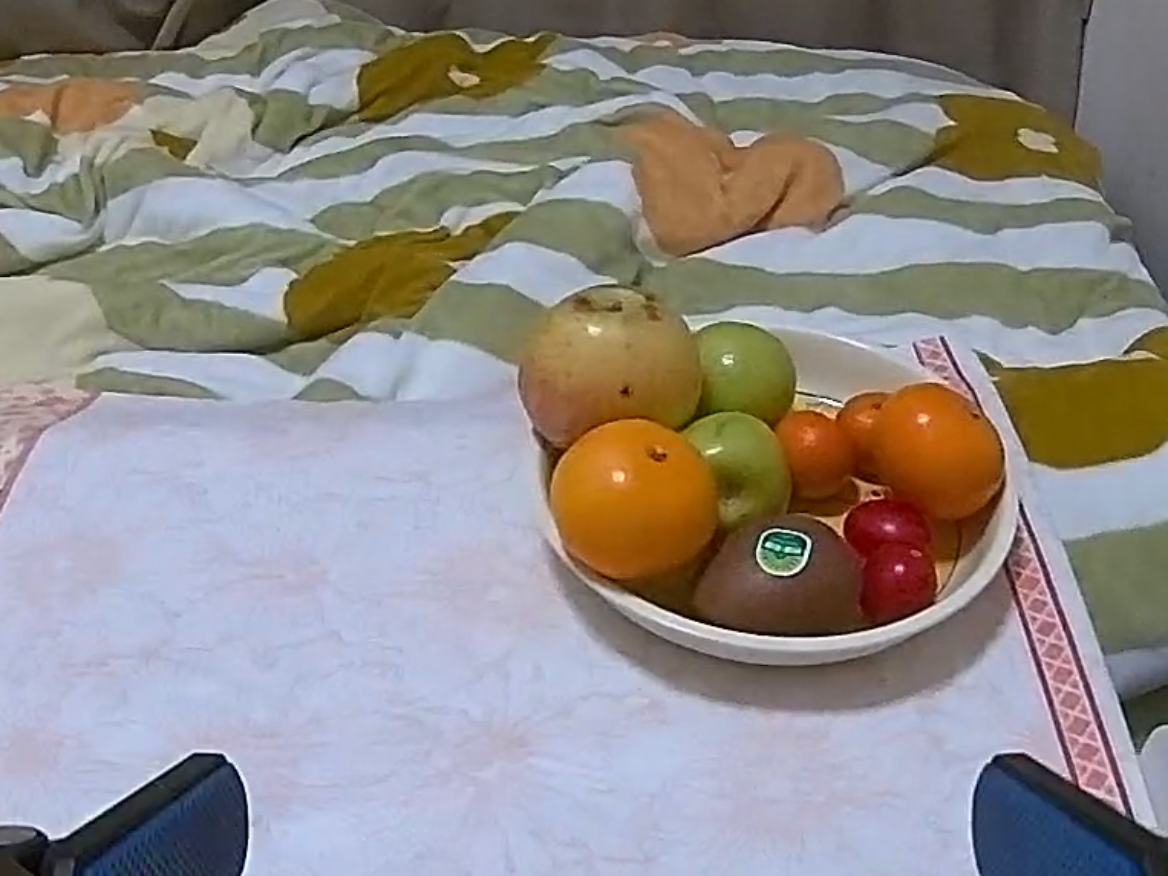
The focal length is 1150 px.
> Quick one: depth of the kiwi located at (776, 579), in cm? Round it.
Approximately 40 centimeters.
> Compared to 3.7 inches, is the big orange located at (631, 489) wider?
no
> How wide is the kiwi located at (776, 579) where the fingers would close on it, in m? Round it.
Close to 0.06 meters.
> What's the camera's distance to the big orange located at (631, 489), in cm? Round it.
Approximately 40 centimeters.
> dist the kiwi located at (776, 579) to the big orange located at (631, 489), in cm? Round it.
It's about 6 centimeters.
